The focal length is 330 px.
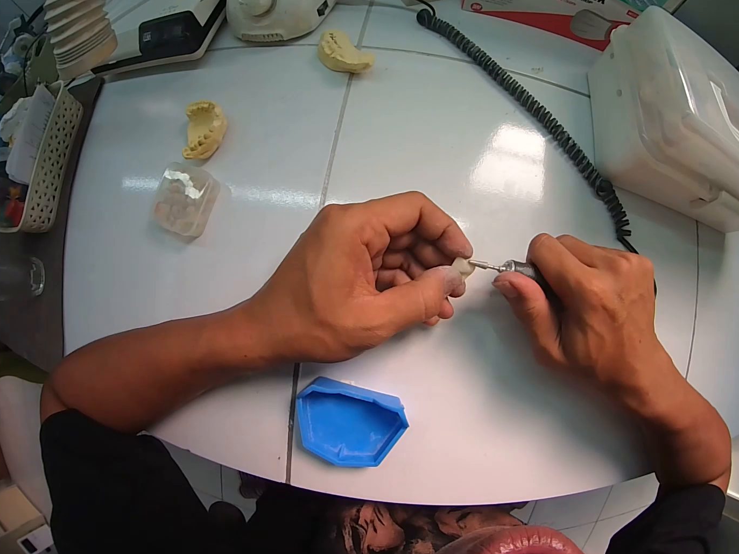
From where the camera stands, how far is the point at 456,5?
0.255m

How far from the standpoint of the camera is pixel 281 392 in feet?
0.801

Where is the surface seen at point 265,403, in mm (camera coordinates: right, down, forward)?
(-84, 103, 244)

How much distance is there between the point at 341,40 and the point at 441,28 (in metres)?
0.098

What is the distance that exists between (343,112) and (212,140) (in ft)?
0.373

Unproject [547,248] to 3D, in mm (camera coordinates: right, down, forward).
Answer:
(113, -17, 189)

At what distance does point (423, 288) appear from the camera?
0.596 ft

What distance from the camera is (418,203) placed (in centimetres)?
18.3

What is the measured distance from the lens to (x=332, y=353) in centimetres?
18.0

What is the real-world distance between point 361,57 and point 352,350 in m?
0.230

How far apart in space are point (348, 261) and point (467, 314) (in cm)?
11.2

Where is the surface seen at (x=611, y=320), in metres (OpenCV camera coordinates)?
(0.145, 0.030, 0.160)

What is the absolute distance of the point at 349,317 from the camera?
172mm

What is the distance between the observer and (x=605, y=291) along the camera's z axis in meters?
0.158

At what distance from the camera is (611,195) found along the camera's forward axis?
229mm

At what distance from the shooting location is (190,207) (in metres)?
0.245

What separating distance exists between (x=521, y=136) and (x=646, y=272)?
6.13 inches

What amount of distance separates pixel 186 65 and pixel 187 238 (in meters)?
0.191
